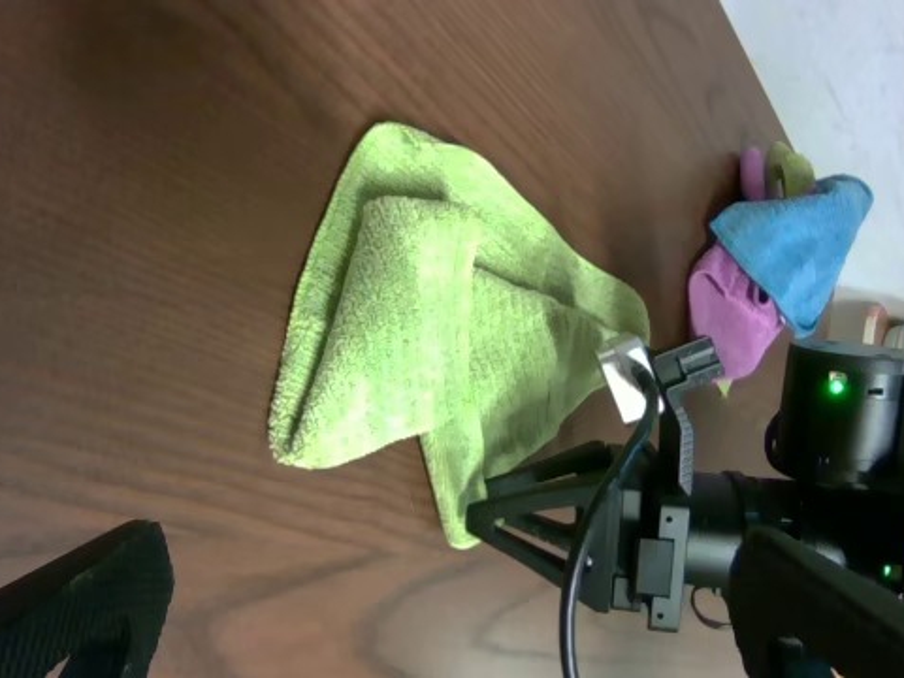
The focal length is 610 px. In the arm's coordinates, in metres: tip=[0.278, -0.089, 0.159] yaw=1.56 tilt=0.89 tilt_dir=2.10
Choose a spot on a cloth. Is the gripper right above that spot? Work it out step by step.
Cloth: at (458, 317)
Where the gripper would land: (82, 417)
Offset right in the image ≈ 0.165 m
Offset up in the image ≈ 0.035 m
Image right, in the arm's axes = (cos(yaw), sin(yaw)) = (cos(1.56), sin(1.56)) = (0.011, 1.000)
Image up, in the arm's axes = (-sin(yaw), cos(yaw)) = (-1.000, 0.011)
Move = offset right * image right + offset up * image up = 0.165 * (0.011, 1.000) + 0.035 * (-1.000, 0.011) = (-0.033, 0.165) m
Target = tip + move = (0.278, -0.089) + (-0.033, 0.165) = (0.245, 0.076) m
Distance to move = sqrt((-0.033)^2 + 0.165^2) = 0.168 m
Lined up (within 0.02 m)? 0.168 >= 0.02, so no
